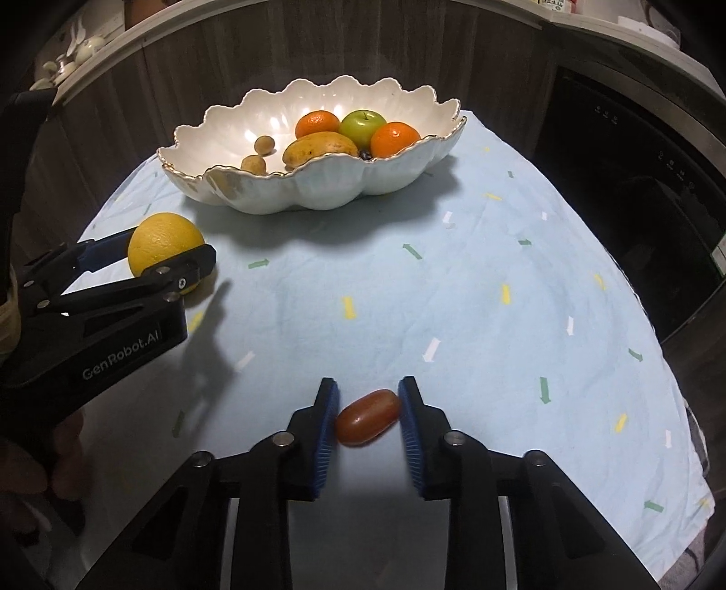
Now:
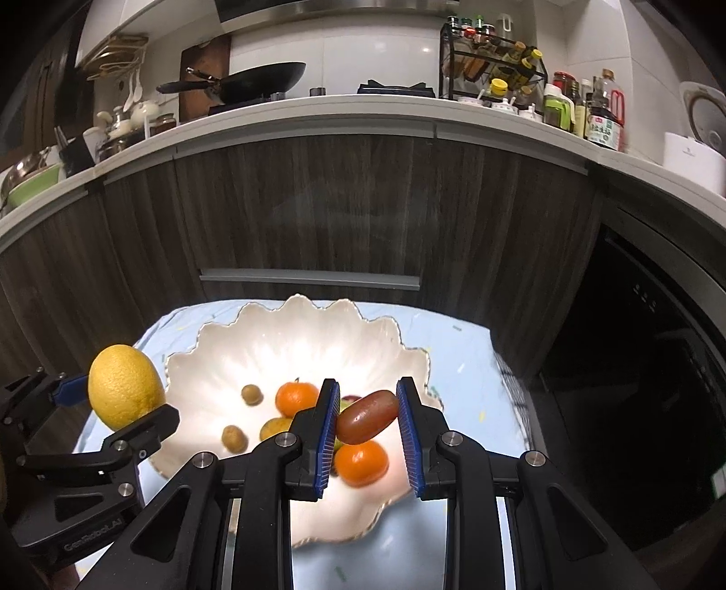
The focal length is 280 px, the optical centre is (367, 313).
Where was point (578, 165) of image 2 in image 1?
[532, 21]
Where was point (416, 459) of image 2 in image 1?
on the gripper
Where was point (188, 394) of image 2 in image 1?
[196, 154]
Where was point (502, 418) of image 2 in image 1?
[505, 153]
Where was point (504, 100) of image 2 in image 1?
out of view
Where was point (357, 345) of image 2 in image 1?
[361, 104]
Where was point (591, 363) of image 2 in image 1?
[567, 181]
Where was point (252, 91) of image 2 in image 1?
out of view
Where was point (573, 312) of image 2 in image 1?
[542, 142]
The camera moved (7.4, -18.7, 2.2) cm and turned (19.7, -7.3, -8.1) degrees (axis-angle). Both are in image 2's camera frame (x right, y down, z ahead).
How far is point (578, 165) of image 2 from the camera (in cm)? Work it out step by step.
Same point in image 1: (532, 21)
Lens distortion: too large to triangulate
Depth by eye ≈ 40.6 cm
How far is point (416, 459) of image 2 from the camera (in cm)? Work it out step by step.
Same point in image 1: it moves with the camera, so can't triangulate
Depth by eye ≈ 7.3 cm
